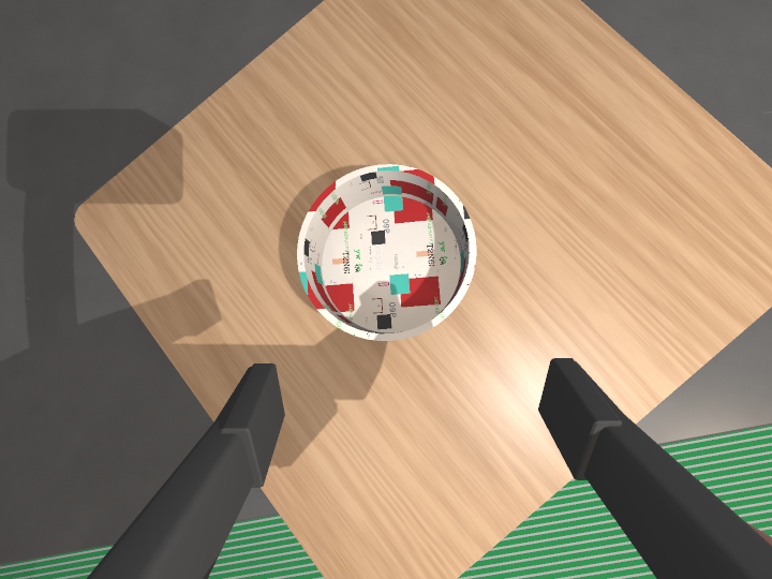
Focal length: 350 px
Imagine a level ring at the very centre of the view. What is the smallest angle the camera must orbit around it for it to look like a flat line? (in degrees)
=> 82
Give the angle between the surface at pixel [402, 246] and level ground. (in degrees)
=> 0
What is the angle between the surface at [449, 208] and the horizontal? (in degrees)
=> 89
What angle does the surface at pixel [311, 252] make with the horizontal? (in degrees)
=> 90
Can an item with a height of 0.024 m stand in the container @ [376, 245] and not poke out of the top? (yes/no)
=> yes
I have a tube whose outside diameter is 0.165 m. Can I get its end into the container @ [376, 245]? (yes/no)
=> no
